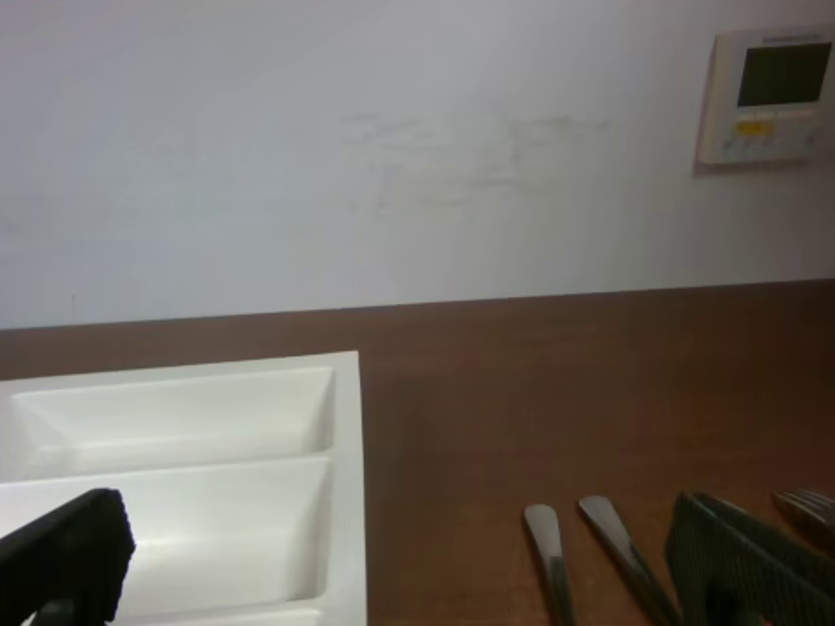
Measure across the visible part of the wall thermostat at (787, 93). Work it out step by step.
Physical span ≈ 13.0 cm
Edges: (707, 93), (834, 93)
Span in pixels = 834 − 707 = 127 px
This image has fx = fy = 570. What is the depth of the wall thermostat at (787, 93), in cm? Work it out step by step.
Depth = focal length × physical span / span in pixels = 570 × 13.0 / 127 = 58.3 cm
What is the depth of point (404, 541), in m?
0.334
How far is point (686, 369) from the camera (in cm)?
48.8
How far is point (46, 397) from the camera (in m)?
0.409
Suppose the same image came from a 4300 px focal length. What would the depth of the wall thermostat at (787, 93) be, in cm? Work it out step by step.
Depth = focal length × physical span / span in pixels = 4300 × 13.0 / 127 = 440.2 cm
